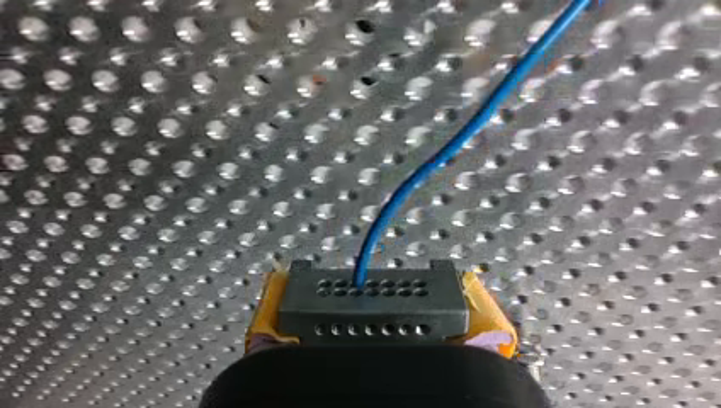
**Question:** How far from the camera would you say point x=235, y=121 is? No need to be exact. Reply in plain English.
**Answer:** From the viewpoint of this photo, point x=235, y=121 is 20 cm away.

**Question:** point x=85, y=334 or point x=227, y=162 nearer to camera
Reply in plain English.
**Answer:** Point x=85, y=334 and point x=227, y=162 differ in depth, and the closer of them is point x=227, y=162.

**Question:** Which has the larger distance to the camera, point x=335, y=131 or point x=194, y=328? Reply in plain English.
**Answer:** Checking point x=335, y=131 against point x=194, y=328, the farther from the camera turns out to be point x=194, y=328.

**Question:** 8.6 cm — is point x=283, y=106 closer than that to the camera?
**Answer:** no

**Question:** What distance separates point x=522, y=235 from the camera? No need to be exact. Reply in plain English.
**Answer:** The depth of point x=522, y=235 is 22 cm.

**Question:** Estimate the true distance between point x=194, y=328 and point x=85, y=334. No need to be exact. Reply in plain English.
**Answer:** The distance of point x=194, y=328 from point x=85, y=334 is about 8 cm.

